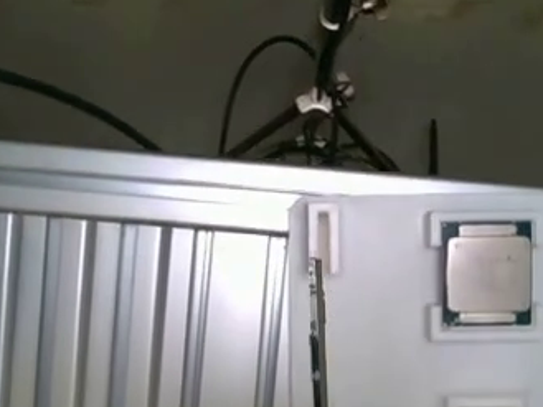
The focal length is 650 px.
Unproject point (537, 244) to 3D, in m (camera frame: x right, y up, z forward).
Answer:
(0.134, -0.021, 0.324)

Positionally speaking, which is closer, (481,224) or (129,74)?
(481,224)

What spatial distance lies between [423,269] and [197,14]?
996 millimetres

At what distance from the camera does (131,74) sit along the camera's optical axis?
1214 mm

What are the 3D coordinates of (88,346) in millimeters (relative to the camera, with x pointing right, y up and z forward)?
(-97, -76, 341)

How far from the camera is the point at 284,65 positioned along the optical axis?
3.978ft

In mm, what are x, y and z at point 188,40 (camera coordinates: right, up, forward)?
(-150, 295, 1221)

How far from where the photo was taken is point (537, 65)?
1197 millimetres

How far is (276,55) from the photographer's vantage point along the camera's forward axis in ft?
3.987

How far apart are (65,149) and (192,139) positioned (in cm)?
85.0

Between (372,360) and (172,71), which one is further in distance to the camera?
(172,71)

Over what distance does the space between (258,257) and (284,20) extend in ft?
3.119

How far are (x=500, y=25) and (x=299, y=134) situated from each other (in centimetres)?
47.7

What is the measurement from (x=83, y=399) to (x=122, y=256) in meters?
0.080

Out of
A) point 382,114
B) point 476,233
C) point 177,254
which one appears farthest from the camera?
point 382,114

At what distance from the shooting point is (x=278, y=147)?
100.8cm

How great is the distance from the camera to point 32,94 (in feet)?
3.997

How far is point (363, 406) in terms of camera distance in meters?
0.326

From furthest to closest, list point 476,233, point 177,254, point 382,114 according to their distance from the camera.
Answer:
point 382,114, point 177,254, point 476,233

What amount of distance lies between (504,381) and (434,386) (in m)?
0.036

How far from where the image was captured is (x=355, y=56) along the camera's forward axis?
1.208 metres

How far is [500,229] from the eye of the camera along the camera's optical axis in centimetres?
32.3

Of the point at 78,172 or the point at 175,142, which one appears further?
the point at 175,142
